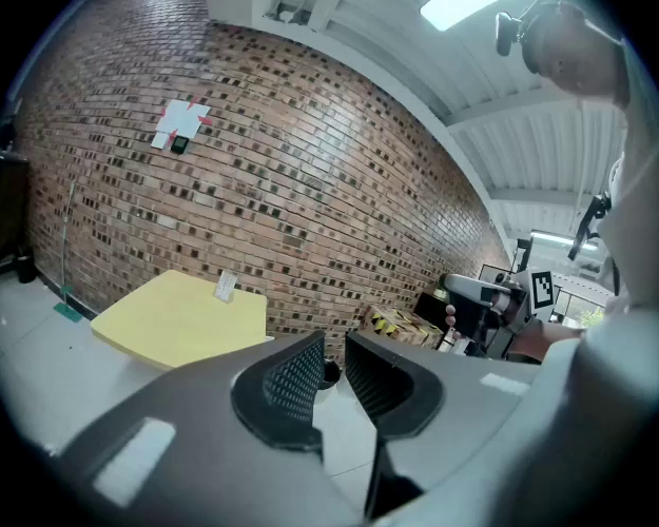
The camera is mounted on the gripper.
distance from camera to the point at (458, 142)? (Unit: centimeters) Close to 114.6 cm.
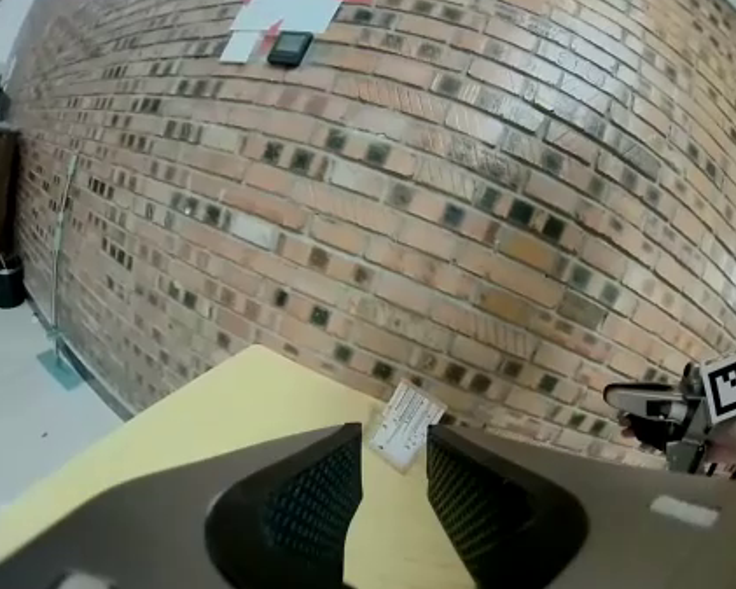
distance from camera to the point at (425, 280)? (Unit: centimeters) Close to 51.8 cm.
